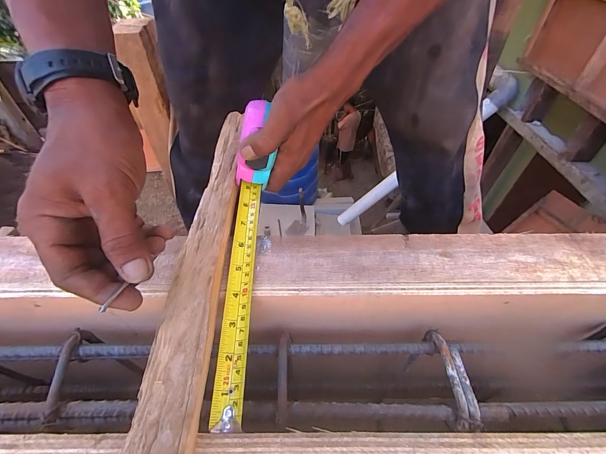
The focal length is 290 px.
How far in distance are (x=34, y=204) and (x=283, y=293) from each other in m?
0.18

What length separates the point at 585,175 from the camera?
1359mm

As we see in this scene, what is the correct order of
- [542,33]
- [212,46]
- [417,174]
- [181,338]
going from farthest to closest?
[542,33]
[417,174]
[212,46]
[181,338]

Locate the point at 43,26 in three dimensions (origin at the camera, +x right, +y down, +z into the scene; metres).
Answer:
(-0.157, -0.122, 0.177)

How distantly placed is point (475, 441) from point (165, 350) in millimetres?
208

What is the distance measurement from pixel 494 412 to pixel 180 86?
49.2cm

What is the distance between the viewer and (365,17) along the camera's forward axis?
0.843 ft

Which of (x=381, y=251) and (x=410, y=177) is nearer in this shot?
(x=381, y=251)

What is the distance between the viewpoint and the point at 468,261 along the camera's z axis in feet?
0.90

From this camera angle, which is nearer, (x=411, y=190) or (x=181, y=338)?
(x=181, y=338)

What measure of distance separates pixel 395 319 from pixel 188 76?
39.6cm

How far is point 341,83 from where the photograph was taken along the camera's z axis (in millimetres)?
280

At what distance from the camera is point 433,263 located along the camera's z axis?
27.3cm

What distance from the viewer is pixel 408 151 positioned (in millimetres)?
506

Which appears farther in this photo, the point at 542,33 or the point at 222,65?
the point at 542,33

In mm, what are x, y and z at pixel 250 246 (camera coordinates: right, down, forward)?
(-50, 18, 279)

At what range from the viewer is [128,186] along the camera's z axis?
185mm

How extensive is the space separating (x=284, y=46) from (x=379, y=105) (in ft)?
0.78

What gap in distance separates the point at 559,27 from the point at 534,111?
0.42m

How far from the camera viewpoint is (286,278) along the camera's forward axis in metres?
0.26

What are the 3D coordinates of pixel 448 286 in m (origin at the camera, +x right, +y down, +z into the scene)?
(0.129, 0.052, 0.257)

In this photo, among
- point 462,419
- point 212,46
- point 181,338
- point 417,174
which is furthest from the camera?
point 417,174

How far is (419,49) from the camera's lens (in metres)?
0.38
